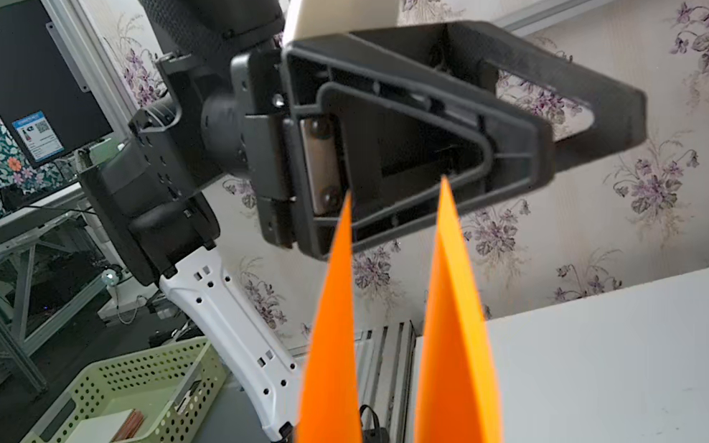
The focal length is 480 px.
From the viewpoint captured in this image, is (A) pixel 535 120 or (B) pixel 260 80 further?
(B) pixel 260 80

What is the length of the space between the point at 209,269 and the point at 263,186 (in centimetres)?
34.3

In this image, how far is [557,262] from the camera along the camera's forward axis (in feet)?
2.475

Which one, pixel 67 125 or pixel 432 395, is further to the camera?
pixel 67 125

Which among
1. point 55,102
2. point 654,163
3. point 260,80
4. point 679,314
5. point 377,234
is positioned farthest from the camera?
point 55,102

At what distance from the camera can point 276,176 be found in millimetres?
182

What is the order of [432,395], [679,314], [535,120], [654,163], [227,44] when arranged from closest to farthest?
[432,395] < [535,120] < [227,44] < [679,314] < [654,163]

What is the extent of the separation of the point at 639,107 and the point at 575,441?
0.497 metres

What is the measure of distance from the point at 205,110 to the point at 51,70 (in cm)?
72.4

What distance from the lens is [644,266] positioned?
73.0 cm

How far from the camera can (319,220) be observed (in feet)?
0.559

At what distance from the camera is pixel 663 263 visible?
72.3 cm

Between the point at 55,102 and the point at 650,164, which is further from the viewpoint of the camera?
the point at 55,102

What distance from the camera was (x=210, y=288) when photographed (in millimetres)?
502

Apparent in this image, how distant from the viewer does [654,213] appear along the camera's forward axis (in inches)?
27.34

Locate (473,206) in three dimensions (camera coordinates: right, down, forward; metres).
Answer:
(0.035, -0.004, 0.139)

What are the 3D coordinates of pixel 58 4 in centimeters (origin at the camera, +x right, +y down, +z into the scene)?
(-42.1, -29.0, 69.8)

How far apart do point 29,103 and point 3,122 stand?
0.157ft

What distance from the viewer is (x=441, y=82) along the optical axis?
0.135 metres

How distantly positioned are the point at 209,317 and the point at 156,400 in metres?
0.517

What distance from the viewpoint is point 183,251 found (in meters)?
0.495

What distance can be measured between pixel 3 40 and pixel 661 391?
1.037m

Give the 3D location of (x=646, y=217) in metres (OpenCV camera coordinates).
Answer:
(0.436, -0.006, 0.699)
